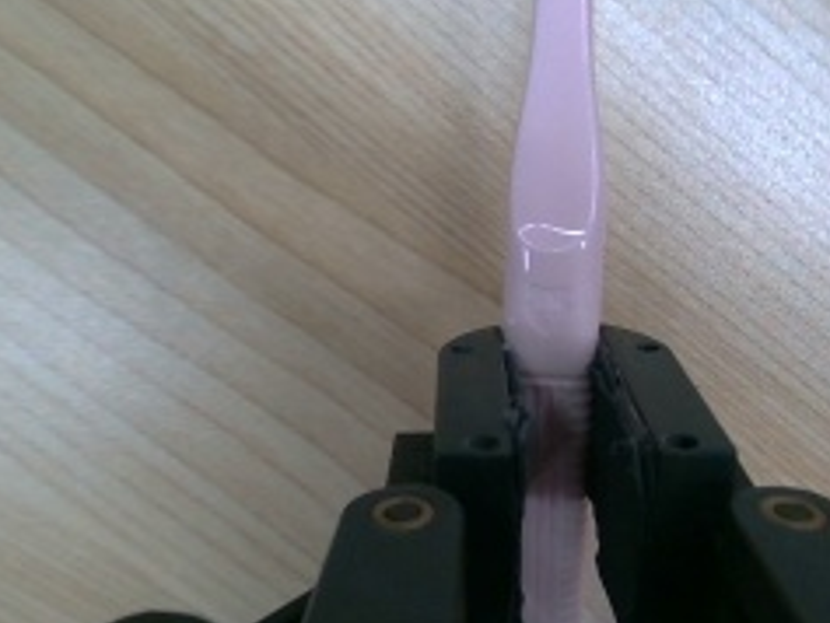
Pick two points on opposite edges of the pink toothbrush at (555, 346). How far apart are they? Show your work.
Physical size ≈ 1.1 cm
Edge pixels: (509, 344), (593, 348)
Size in the image = √((593 - 509)² + (348 - 344)²) = 84 px
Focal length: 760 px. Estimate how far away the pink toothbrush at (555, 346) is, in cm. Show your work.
Depth = focal length · physical size / size in the image = 760 · 1.1 / 84 = 10.0 cm
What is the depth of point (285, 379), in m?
0.14
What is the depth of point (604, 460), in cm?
9.0
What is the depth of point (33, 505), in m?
0.15
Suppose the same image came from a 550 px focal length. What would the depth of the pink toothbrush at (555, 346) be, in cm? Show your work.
Depth = focal length · physical size / size in the image = 550 · 1.1 / 84 = 7.2 cm
